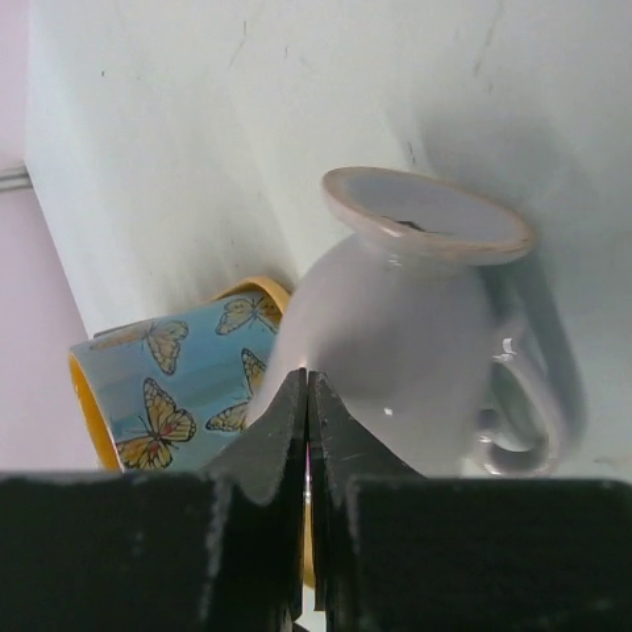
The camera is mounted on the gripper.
<question>Facing the camera, which way do I nudge the handle at [500, 461] so it gets nearer the mug at [165, 387], my right or left?</question>
<answer>Right</answer>
<question>If a cursor that belongs on the mug at [165, 387] sat on the handle at [500, 461] instead, which way would it be off, right or left?</question>
<answer>Right</answer>
